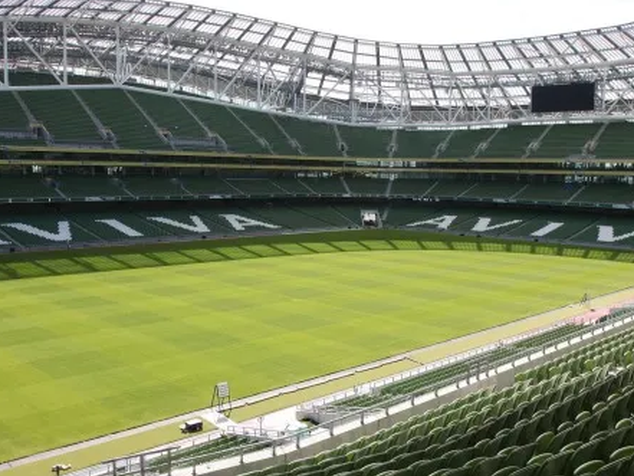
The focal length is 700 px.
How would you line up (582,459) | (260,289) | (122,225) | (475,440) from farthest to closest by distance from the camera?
(122,225) → (260,289) → (475,440) → (582,459)

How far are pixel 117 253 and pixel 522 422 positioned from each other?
141 feet

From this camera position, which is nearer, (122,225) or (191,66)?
(122,225)

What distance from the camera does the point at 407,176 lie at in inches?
2954

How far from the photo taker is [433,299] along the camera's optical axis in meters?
35.5

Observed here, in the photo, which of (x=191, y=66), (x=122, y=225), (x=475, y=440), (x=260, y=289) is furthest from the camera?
(x=191, y=66)

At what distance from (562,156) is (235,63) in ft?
106

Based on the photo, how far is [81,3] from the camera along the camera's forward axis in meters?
53.7

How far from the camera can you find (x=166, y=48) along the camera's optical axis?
6254cm

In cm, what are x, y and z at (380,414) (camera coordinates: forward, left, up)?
(1380, -127, -354)

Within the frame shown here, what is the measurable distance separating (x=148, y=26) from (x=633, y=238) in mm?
41079

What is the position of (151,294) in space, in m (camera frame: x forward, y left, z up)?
(36.51, 8.50, -2.90)

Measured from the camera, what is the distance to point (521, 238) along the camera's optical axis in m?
58.8

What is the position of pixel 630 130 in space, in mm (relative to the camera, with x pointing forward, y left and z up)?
(64916, -29731, 10247)

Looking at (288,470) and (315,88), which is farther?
(315,88)

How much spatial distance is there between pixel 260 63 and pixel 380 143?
1657cm

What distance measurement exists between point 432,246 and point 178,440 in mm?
42098

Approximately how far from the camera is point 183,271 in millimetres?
44425

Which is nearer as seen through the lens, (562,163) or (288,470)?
(288,470)

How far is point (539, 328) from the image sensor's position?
28229 millimetres

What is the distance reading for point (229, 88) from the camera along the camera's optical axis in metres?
71.0

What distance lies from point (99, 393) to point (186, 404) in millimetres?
2810

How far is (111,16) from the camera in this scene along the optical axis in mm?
56677
